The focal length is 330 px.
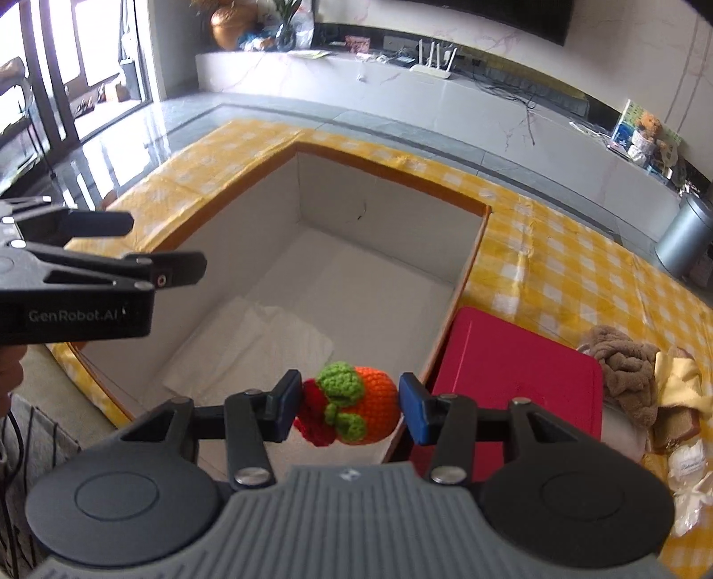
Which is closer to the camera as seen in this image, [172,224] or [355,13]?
[172,224]

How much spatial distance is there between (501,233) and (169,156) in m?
1.519

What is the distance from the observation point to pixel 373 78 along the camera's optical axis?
144.4 centimetres

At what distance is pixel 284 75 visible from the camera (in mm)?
1621

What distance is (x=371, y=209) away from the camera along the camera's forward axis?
0.340m

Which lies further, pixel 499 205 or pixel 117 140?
pixel 117 140

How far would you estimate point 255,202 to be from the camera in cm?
30.5

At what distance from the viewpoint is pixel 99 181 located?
122.0 centimetres

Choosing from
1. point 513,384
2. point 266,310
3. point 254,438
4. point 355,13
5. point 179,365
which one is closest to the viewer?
point 254,438

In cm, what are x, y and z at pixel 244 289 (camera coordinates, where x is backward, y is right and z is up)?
(-33.3, -11.1, 1.1)

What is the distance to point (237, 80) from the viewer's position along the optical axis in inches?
69.08

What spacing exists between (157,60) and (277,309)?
98.56 inches

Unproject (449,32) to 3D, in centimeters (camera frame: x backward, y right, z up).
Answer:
(-127.1, 51.0, 139.8)

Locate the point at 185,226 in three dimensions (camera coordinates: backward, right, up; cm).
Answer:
(-23.4, -13.0, 5.7)

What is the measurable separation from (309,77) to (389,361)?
184.9 centimetres

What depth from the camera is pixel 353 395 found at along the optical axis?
118 mm

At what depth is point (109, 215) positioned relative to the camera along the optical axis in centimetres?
16.6

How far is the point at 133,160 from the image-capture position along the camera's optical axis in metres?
1.312

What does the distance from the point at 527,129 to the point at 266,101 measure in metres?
1.472

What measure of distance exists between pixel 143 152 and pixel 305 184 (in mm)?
1563

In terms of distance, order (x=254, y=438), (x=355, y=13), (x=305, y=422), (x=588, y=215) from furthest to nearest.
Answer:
(x=355, y=13)
(x=588, y=215)
(x=305, y=422)
(x=254, y=438)

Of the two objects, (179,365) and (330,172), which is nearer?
(179,365)

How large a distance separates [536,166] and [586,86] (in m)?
0.574
